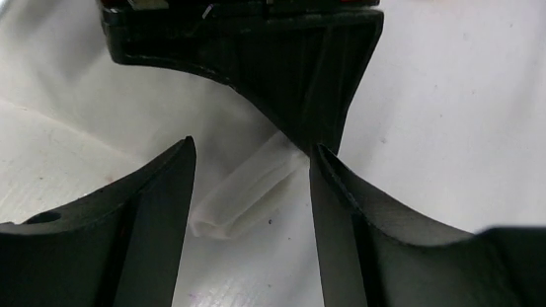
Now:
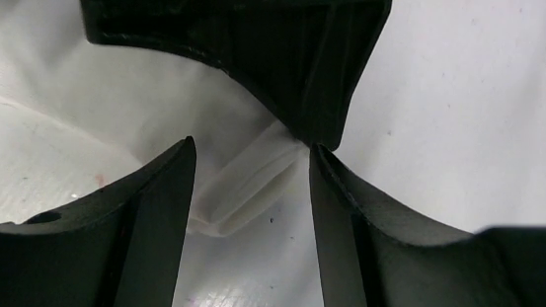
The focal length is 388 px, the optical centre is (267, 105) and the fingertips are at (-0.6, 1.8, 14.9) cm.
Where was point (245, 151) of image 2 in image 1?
[250, 159]
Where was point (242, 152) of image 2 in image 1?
[247, 160]
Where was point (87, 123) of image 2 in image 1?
[101, 131]
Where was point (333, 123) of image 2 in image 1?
[331, 134]
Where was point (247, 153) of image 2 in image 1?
[252, 161]
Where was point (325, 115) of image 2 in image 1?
[324, 126]
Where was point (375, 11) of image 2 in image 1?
[368, 32]
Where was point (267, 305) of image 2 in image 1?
[264, 303]
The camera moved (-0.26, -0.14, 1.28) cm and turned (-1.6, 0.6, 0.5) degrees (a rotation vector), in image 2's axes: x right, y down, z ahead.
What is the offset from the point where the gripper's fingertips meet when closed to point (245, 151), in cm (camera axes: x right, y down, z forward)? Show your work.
Match in image 1: (250, 159)
Lens distortion: small
Corrected for the turn = (250, 159) rotated by (1.6, -0.6, -0.5) degrees = (246, 148)
Disparity in y = 148 - 151 = -3 px, too small to triangulate
Depth by eye: about 18.0 cm
Right of the camera = (x - centre x) * depth / focal length = (245 - 267) * 18.0 / 388 = -1.0 cm
Down from the camera = (y - centre y) * depth / focal length = (151 - 105) * 18.0 / 388 = 2.1 cm
Offset = (right, down, depth) - fingertips = (-1.0, 2.1, 18.0) - (-0.6, 1.8, 14.9) = (-0.4, 0.3, 3.1) cm
Would the fingertips close on that exact spot? no
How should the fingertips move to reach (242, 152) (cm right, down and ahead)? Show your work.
Match in image 1: (247, 160)
Lens distortion: small
Corrected for the turn = (247, 160) rotated by (1.6, -0.6, -0.5) degrees = (243, 149)
Disparity in y = 149 - 152 = -3 px, too small to triangulate
Depth by eye: about 18.1 cm
Right of the camera = (x - centre x) * depth / focal length = (242 - 267) * 18.1 / 388 = -1.2 cm
Down from the camera = (y - centre y) * depth / focal length = (152 - 105) * 18.1 / 388 = 2.2 cm
Offset = (right, down, depth) - fingertips = (-1.2, 2.2, 18.1) - (-0.6, 1.8, 14.9) = (-0.6, 0.4, 3.2) cm
Would the fingertips close on that exact spot? no
